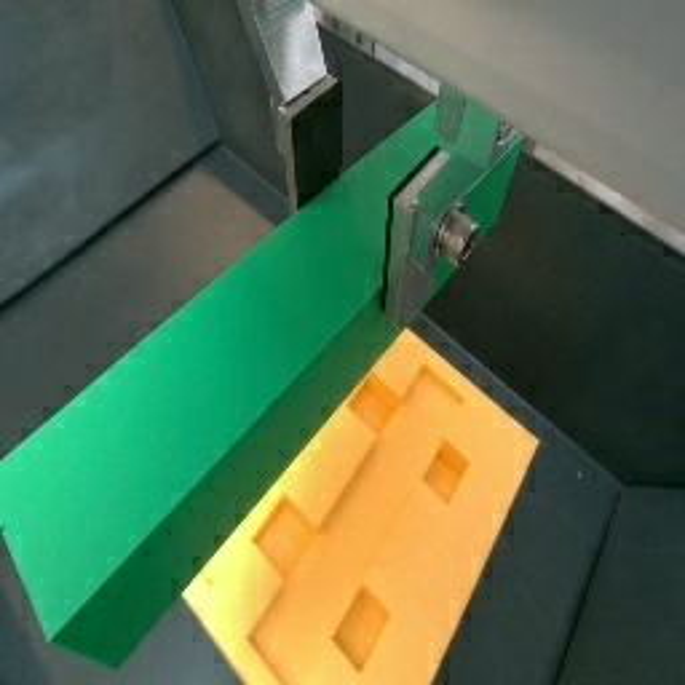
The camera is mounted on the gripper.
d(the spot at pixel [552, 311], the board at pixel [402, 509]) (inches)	7
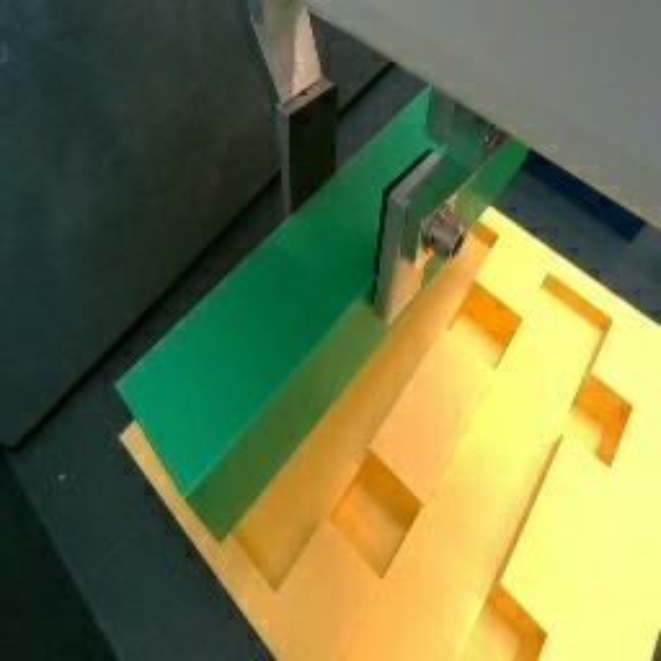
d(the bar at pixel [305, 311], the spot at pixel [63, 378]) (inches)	9
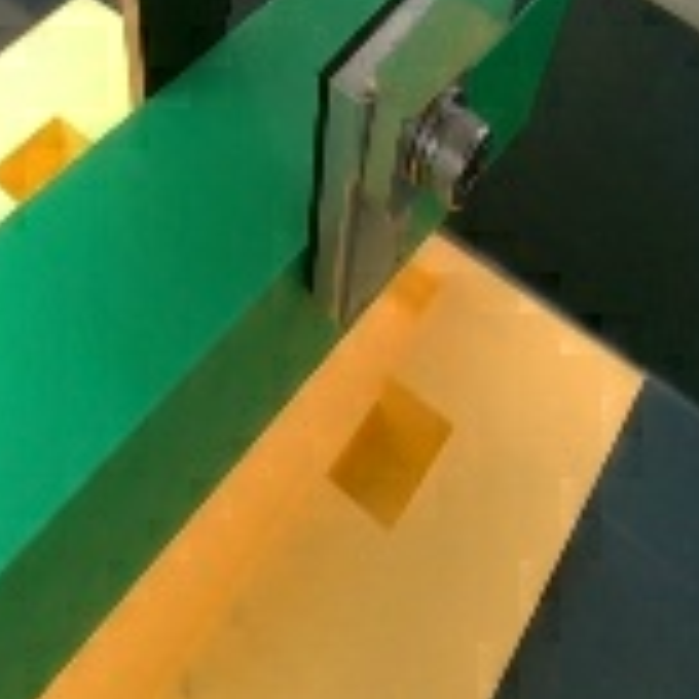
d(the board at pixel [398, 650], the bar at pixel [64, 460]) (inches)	4
